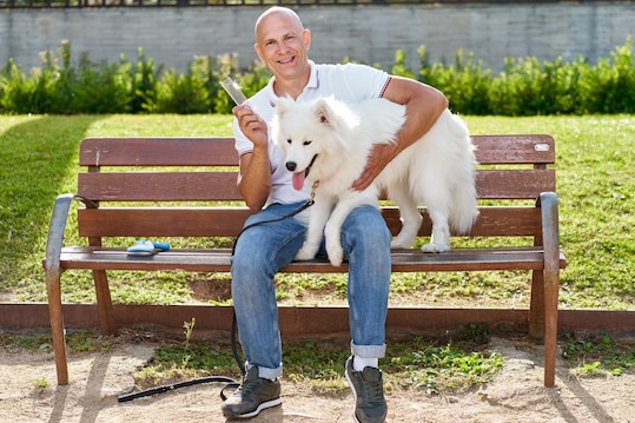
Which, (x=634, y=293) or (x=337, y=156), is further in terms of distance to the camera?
(x=634, y=293)

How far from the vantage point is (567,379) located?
4.22 m

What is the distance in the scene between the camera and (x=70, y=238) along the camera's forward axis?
19.6 feet

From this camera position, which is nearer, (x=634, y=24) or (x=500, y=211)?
(x=500, y=211)

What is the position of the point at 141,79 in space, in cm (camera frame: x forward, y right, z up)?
(1083, -196, 147)

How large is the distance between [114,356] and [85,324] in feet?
1.69

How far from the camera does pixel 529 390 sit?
407 centimetres

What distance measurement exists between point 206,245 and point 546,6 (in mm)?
8078

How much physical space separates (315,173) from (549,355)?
1.25 m

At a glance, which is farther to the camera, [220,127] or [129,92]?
[129,92]

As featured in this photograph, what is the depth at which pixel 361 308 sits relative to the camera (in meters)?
3.82

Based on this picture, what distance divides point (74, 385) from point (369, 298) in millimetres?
1403

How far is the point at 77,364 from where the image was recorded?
451 centimetres

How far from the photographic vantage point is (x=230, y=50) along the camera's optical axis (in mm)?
12729

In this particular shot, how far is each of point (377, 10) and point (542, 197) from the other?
884 cm

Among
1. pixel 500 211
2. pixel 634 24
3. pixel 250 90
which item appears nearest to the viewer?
pixel 500 211

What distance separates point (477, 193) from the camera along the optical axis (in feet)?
15.5

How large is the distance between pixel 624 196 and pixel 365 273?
3.09 meters

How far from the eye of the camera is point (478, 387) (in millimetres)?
4160

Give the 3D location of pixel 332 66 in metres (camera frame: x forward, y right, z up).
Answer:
(4.51, 0.07, 0.67)

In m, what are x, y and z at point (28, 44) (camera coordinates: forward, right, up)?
(13.08, -3.89, 2.26)

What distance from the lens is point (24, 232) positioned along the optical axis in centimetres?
603

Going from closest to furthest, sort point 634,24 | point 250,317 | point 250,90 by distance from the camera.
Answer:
1. point 250,317
2. point 250,90
3. point 634,24
